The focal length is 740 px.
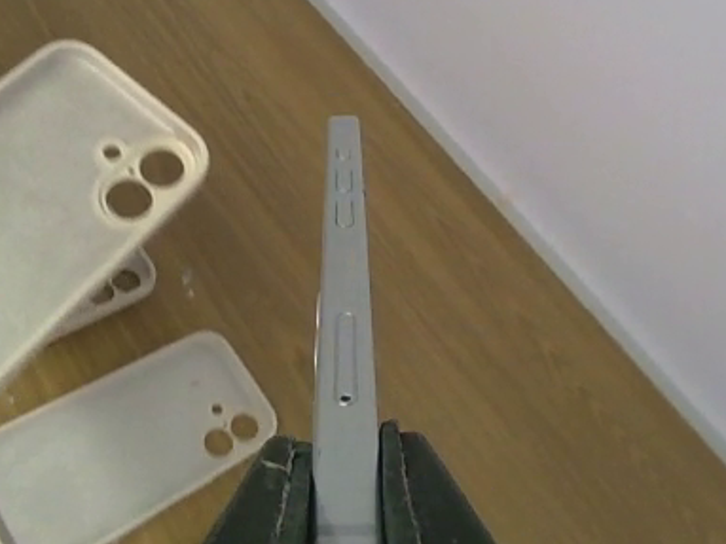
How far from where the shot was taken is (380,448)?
0.289ft

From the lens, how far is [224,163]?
1.696 ft

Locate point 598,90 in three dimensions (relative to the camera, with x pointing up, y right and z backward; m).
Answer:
(0.130, 0.168, -0.526)

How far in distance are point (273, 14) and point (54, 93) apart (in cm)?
40.5

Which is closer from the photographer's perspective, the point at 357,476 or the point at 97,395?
the point at 357,476

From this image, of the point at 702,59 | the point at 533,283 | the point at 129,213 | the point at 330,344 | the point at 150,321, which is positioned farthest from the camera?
the point at 533,283

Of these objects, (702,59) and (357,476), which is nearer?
(357,476)

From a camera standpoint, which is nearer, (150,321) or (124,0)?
(150,321)

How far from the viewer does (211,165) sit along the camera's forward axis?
0.51 m

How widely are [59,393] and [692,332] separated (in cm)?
43.2

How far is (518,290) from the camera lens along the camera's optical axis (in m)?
0.56

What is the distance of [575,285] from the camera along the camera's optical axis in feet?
1.92

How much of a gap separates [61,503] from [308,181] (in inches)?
10.74

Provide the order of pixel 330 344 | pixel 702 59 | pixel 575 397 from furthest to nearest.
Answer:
pixel 575 397 > pixel 702 59 > pixel 330 344

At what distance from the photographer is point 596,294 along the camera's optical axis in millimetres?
588

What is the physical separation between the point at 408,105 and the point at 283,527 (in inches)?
23.35

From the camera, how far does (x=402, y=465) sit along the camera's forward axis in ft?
0.27

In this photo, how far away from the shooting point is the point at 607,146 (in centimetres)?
54.0

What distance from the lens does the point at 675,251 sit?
0.53 meters

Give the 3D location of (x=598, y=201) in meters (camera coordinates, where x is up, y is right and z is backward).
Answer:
(0.054, 0.178, -0.564)

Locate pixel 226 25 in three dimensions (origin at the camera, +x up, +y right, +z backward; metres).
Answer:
(0.203, -0.113, -0.596)

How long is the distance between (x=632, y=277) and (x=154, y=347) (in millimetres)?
356

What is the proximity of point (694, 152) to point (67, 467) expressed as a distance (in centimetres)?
42.7
